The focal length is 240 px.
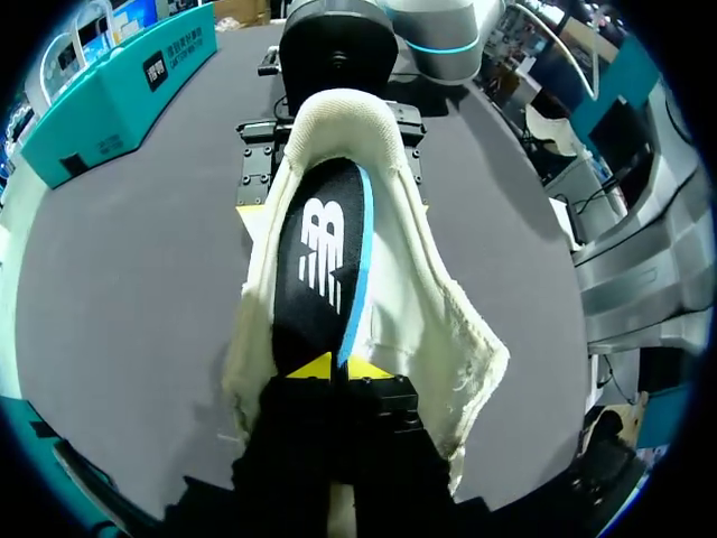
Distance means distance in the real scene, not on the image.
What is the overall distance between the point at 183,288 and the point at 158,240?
5.8cm

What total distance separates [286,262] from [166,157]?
9.11 inches

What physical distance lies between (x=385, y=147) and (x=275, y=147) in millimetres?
90

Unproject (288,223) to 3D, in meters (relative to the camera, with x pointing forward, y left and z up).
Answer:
(0.114, 0.031, 0.022)

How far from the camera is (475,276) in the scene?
0.198 meters

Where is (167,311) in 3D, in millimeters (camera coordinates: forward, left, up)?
(144, 144, -34)

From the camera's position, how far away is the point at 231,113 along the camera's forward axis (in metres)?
0.222

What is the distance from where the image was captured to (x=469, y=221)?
218 mm

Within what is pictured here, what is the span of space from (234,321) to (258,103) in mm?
263

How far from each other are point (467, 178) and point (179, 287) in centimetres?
31.1

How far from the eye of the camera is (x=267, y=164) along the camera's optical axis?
0.446ft

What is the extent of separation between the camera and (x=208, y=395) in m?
0.131

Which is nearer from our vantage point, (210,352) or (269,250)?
(269,250)

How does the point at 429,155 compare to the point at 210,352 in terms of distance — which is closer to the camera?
the point at 210,352

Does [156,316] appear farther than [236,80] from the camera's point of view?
No

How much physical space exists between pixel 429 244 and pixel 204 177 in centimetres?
21.2

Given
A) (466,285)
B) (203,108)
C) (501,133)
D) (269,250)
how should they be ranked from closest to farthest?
(269,250), (466,285), (203,108), (501,133)

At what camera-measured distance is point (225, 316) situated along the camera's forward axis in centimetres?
15.3

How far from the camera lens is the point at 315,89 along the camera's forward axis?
0.119m

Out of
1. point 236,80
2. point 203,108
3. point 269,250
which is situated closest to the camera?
point 269,250

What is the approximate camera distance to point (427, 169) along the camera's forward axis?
232mm

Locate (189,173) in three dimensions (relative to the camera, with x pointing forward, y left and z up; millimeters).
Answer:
(187, 162, 96)

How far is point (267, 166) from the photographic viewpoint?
0.445 feet
